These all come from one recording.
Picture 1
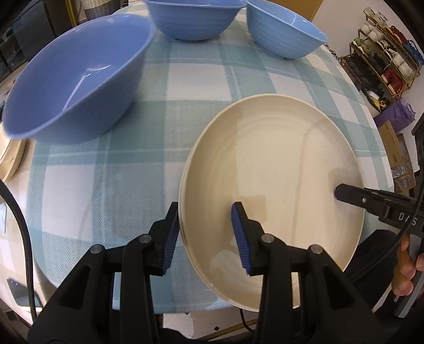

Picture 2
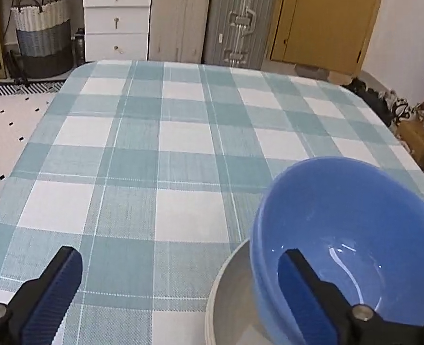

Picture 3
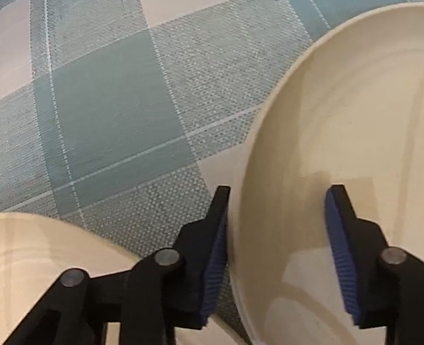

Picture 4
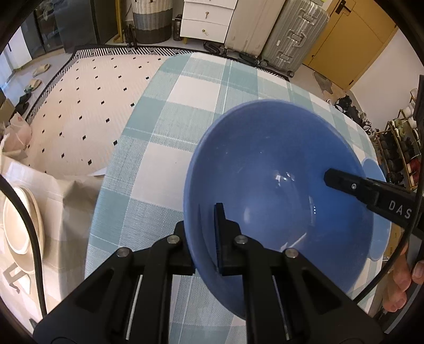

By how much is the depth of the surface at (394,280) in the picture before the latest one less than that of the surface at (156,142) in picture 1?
109 millimeters.
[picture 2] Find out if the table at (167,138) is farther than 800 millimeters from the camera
No.
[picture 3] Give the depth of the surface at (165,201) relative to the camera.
159 millimeters.
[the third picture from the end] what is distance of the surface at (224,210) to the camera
402 millimeters.
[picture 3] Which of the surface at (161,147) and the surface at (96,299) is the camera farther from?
The surface at (161,147).
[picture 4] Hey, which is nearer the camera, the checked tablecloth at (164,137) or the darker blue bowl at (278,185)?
The darker blue bowl.
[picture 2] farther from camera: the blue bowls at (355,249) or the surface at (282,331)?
The blue bowls at (355,249).
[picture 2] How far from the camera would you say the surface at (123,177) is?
416 millimeters.
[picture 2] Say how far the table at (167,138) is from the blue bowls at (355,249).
354 millimeters.
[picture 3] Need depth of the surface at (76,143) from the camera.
169 millimeters.
